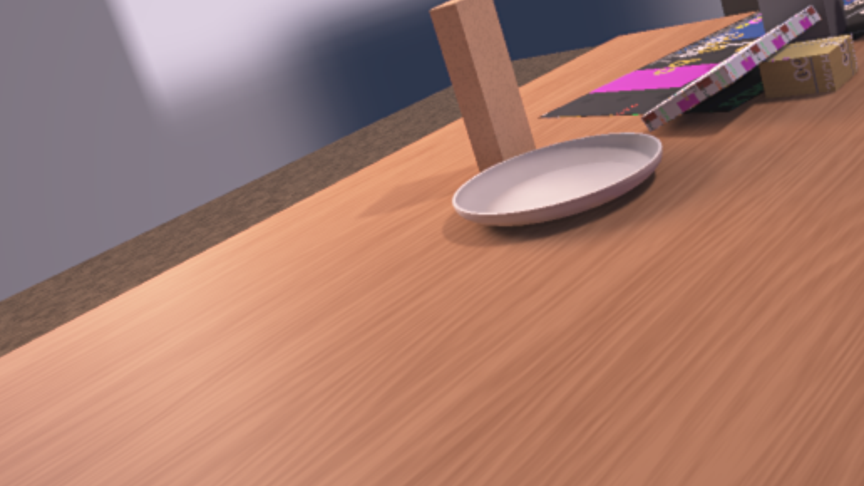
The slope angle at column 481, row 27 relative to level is 90 degrees.
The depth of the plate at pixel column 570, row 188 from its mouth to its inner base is 0.014 m.
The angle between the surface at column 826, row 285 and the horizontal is 0 degrees.
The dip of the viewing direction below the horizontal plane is 18 degrees.
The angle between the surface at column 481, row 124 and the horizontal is 90 degrees.
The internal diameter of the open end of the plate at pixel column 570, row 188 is 0.135 m.
